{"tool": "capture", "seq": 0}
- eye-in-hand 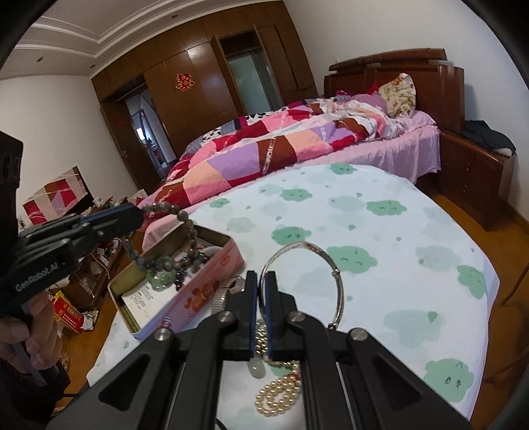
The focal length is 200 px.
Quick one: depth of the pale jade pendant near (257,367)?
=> approx. 0.170 meters
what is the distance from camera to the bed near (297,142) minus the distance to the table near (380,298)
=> approx. 0.769 meters
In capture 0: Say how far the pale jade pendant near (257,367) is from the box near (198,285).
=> approx. 0.129 meters
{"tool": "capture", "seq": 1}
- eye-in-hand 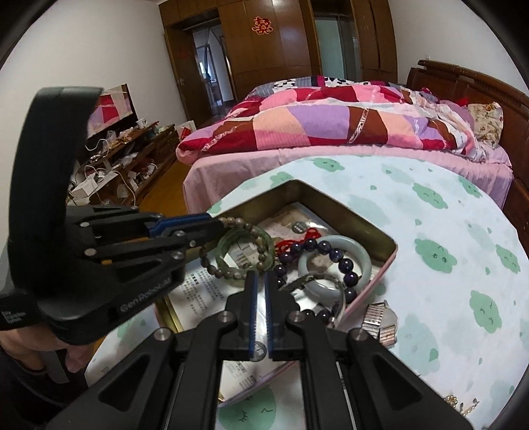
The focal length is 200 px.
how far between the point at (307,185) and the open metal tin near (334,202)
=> approx. 0.040 meters
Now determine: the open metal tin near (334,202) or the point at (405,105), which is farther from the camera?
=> the point at (405,105)
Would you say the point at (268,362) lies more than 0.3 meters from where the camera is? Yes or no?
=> no
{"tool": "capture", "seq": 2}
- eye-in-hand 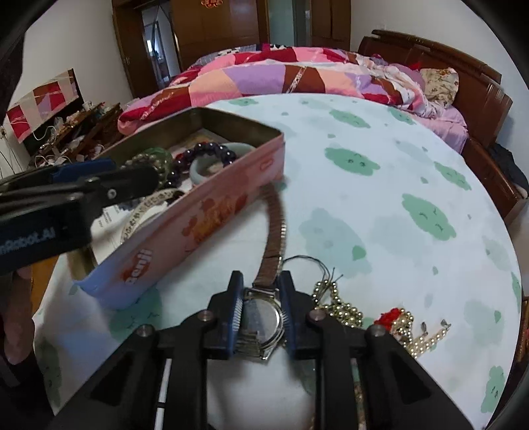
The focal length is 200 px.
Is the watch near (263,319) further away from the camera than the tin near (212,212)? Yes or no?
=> no
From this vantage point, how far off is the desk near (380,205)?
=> approx. 0.163 meters
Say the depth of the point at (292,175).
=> approx. 0.196 meters
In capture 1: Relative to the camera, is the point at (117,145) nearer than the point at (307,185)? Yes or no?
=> no
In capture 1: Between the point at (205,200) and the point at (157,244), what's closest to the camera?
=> the point at (157,244)
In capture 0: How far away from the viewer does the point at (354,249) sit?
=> approx. 0.251 meters
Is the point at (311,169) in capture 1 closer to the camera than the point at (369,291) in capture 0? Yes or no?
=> no
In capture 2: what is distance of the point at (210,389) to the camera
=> approx. 0.088 meters
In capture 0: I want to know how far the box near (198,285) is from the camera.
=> approx. 0.248 meters
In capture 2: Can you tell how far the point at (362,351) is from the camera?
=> approx. 0.061 meters
